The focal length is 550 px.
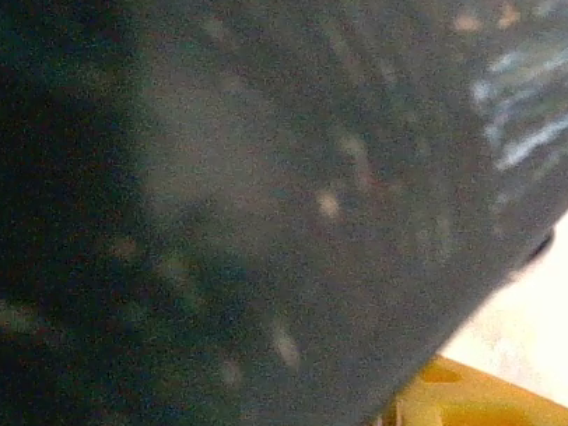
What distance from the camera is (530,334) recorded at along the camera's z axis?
244 millimetres

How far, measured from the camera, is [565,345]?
27.4 cm

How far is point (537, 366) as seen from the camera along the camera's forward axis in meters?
0.250

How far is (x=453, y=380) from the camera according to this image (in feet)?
0.256
